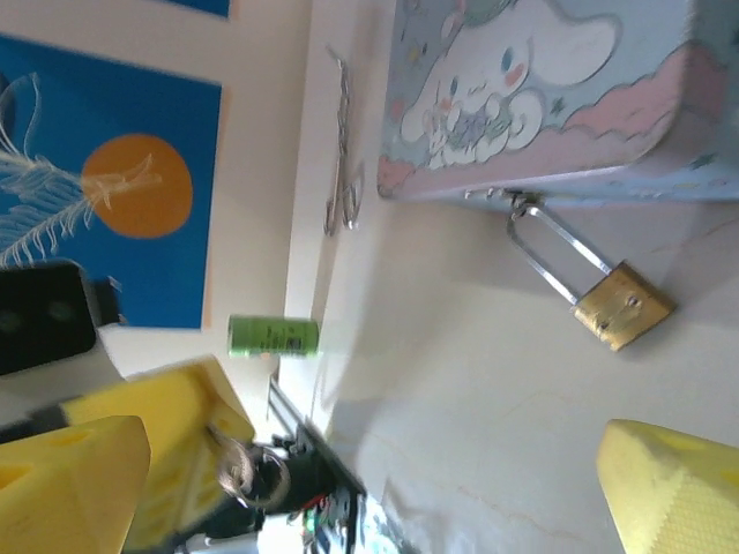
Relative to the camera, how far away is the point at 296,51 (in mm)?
799

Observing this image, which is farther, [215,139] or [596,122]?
[215,139]

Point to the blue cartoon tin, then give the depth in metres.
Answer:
(543, 81), 0.146 metres

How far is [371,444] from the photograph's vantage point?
1.365ft

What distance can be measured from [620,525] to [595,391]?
0.128 metres

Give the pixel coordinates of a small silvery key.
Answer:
(237, 476)

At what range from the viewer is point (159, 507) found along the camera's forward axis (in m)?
0.130

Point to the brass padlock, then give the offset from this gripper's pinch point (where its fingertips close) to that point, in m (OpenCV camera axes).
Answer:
(624, 306), offset (0.099, -0.022, 0.082)

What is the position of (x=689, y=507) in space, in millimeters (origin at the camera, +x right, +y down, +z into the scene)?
(49, 35, 69)

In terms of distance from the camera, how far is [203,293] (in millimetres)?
756

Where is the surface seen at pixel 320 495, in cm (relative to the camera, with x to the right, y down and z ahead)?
(-5.0, 23.5, 48.6)

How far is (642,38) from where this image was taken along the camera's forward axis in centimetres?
11.4

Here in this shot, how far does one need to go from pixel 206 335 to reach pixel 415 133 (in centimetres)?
63.3

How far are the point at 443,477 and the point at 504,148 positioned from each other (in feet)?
0.761

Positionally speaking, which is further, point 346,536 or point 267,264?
point 267,264

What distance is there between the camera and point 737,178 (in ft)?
0.428

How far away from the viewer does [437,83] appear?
20.9 centimetres

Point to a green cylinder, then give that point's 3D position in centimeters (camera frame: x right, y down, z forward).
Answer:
(273, 335), at (-11.6, 7.2, 55.8)

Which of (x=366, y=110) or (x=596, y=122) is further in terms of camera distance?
(x=366, y=110)

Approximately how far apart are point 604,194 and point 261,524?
447 mm

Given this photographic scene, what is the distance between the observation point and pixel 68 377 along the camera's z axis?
0.182m
